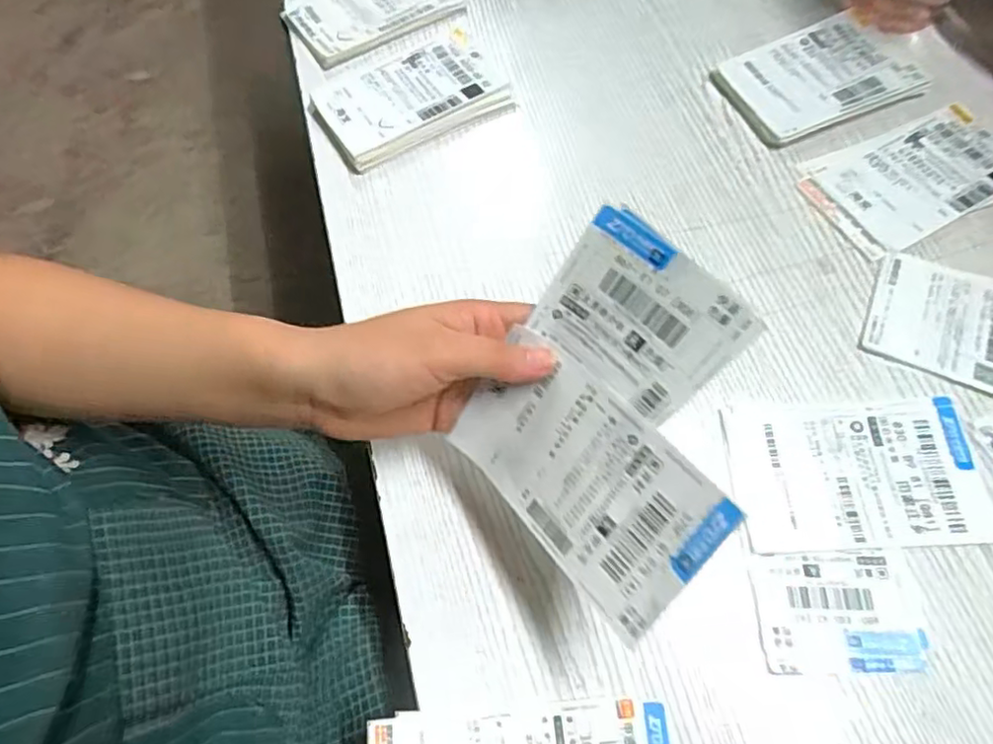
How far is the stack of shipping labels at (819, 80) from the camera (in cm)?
46.3
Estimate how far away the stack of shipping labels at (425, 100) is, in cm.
47.1
